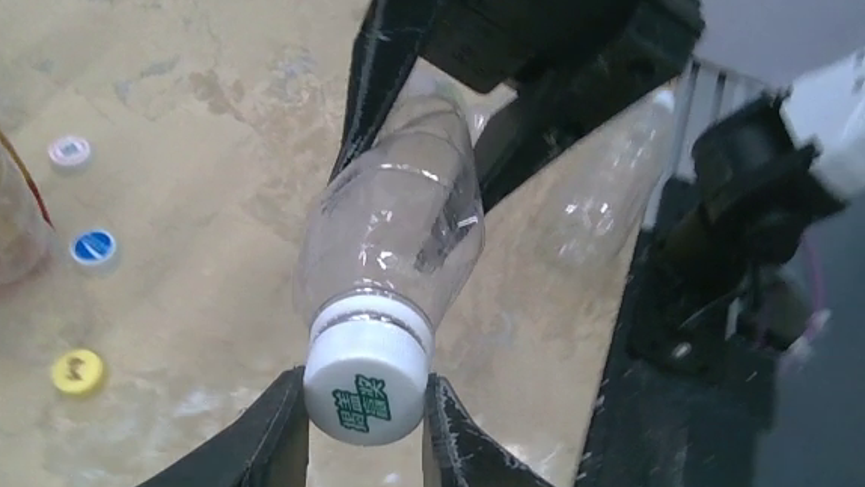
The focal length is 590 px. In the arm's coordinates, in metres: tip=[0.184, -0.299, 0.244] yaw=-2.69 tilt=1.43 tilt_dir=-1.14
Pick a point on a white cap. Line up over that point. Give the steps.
White cap: pixel (368, 365)
Where the gripper would land: (364, 385)
Error right in the picture ≈ 0.000 m
Error up in the picture ≈ -0.005 m, ignoring height (the point only appears above the landing spot because of the viewpoint)
Picture right, in the arm's axes = (cos(yaw), sin(yaw)) = (cos(-2.69), sin(-2.69)) = (-0.900, -0.436)
Picture up, in the arm's axes = (-sin(yaw), cos(yaw)) = (0.436, -0.900)
Move = error right × picture right + error up × picture up = 0.000 × (-0.900, -0.436) + (-0.005) × (0.436, -0.900) = (-0.002, 0.005) m
New position = tip + move = (0.184, -0.299) + (-0.002, 0.005) = (0.182, -0.294) m
Length of the move = √((-0.002)² + 0.005²) = 0.005 m
Lined up to begin with (within 0.02 m)? 0.005 < 0.02, so yes
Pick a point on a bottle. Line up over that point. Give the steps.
Bottle: pixel (395, 226)
Where the gripper would land: (364, 385)
Error right in the picture ≈ 0.007 m
Error up in the picture ≈ 0.041 m
Picture right, in the arm's axes = (cos(yaw), sin(yaw)) = (cos(-2.69), sin(-2.69)) = (-0.900, -0.436)
Picture up, in the arm's axes = (-sin(yaw), cos(yaw)) = (0.436, -0.900)
Move = error right × picture right + error up × picture up = 0.007 × (-0.900, -0.436) + 0.041 × (0.436, -0.900) = (0.012, -0.040) m
New position = tip + move = (0.184, -0.299) + (0.012, -0.040) = (0.196, -0.339) m
Length of the move = √(0.012² + (-0.040)²) = 0.042 m
Lined up to begin with (within 0.02 m)? 0.042 ≥ 0.02, so no
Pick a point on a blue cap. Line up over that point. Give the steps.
Blue cap: pixel (94, 246)
Where the gripper would land: (364, 385)
Error right in the picture ≈ -0.173 m
Error up in the picture ≈ 0.184 m
Picture right, in the arm's axes = (cos(yaw), sin(yaw)) = (cos(-2.69), sin(-2.69)) = (-0.900, -0.436)
Picture up, in the arm's axes = (-sin(yaw), cos(yaw)) = (0.436, -0.900)
Move = error right × picture right + error up × picture up = -0.173 × (-0.900, -0.436) + 0.184 × (0.436, -0.900) = (0.236, -0.090) m
New position = tip + move = (0.184, -0.299) + (0.236, -0.090) = (0.420, -0.389) m
Length of the move = √(0.236² + (-0.090)²) = 0.253 m
Lined up to begin with (within 0.02 m)? 0.253 ≥ 0.02, so no
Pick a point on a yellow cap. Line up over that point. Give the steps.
Yellow cap: pixel (77, 373)
Where the gripper would land: (364, 385)
Error right in the picture ≈ -0.161 m
Error up in the picture ≈ 0.094 m
Picture right, in the arm's axes = (cos(yaw), sin(yaw)) = (cos(-2.69), sin(-2.69)) = (-0.900, -0.436)
Picture up, in the arm's axes = (-sin(yaw), cos(yaw)) = (0.436, -0.900)
Move = error right × picture right + error up × picture up = -0.161 × (-0.900, -0.436) + 0.094 × (0.436, -0.900) = (0.186, -0.014) m
New position = tip + move = (0.184, -0.299) + (0.186, -0.014) = (0.370, -0.313) m
Length of the move = √(0.186² + (-0.014)²) = 0.187 m
Lined up to begin with (within 0.02 m)? 0.187 ≥ 0.02, so no
